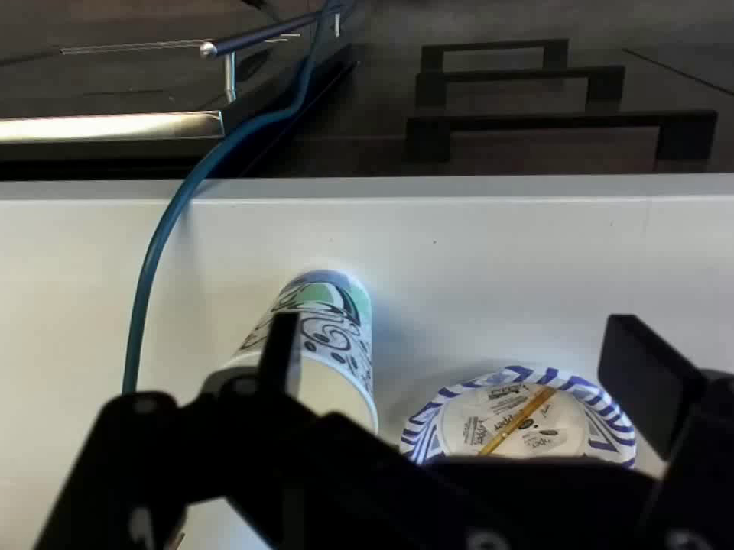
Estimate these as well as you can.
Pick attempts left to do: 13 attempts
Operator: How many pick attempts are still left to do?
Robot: 13 attempts
Operator: Measured from the camera, is the worktop @ [501, 253] farther than the wooden stick @ [516, 421]? (Y/N)
Robot: N
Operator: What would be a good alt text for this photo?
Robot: A black gripper over a patterned cup lying on its side and a blue-striped paper dish with a thin stick on it.
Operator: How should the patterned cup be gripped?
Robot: Gently, so it isn't crushed
Operator: Relative to the camera, is pixel [93, 404] farther off than pixel [632, 191]? (Y/N)
Robot: Y
Operator: From the worktop @ [501, 253], how far is the wooden stick @ [516, 421]?
Robot: The actual distance between the worktop @ [501, 253] and the wooden stick @ [516, 421] is close to 131 mm.
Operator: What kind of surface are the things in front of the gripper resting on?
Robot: A smooth white surface
